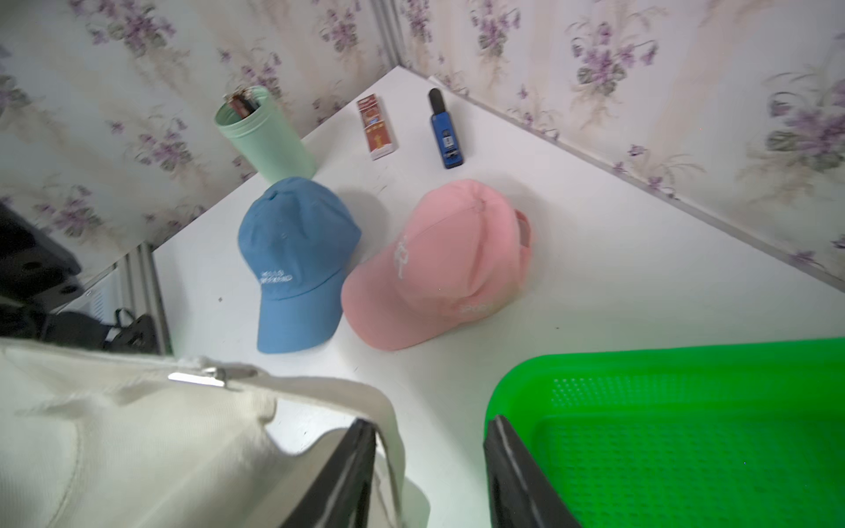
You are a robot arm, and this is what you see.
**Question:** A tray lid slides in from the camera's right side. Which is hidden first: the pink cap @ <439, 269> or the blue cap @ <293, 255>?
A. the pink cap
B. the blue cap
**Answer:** A

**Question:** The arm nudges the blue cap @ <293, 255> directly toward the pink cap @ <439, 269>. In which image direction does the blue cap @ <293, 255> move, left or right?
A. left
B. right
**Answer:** B

